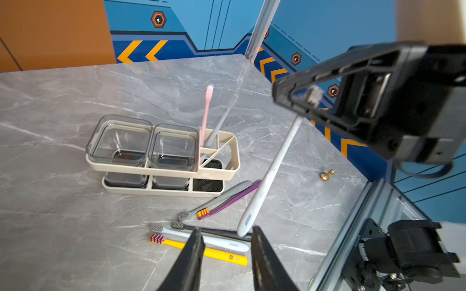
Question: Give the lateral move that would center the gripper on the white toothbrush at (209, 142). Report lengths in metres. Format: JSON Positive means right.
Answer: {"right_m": -0.034}

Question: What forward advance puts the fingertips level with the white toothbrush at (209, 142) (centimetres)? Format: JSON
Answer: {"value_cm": 20.1}

